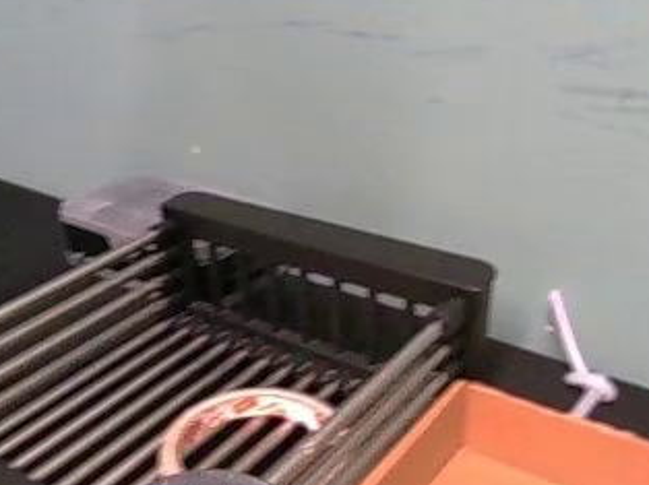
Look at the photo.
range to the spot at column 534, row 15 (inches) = 17.3
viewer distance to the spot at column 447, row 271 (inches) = 16.1
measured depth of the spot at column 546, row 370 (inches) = 18.9
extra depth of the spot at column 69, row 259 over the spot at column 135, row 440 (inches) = 8.2
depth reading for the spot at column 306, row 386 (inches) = 17.8
